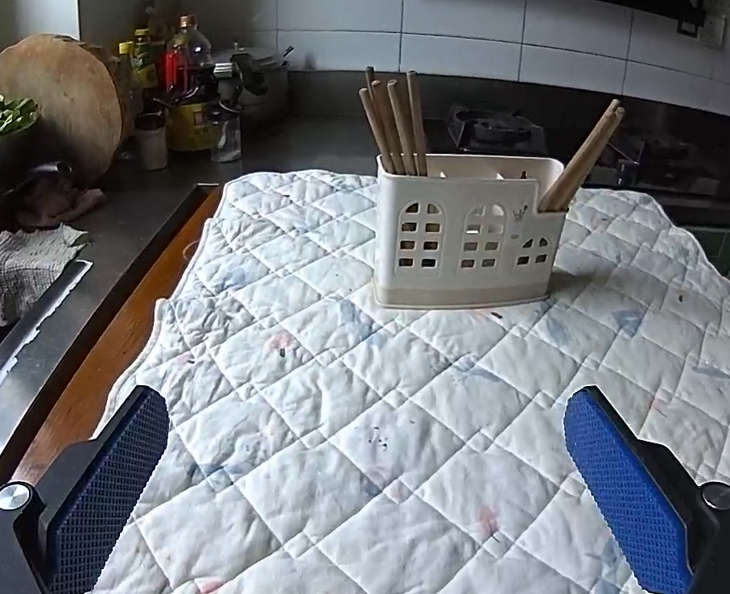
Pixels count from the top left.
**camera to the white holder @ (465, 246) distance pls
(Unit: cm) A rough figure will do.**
About 47 centimetres.

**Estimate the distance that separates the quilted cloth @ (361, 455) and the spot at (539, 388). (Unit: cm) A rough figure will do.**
Around 17 centimetres.

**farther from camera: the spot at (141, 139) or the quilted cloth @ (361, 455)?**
The spot at (141, 139).

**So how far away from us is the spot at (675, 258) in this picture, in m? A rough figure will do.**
I'd say 0.61 metres.

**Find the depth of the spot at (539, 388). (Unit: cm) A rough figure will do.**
The camera is 41 centimetres from the spot at (539, 388).

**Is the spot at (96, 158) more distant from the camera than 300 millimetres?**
yes

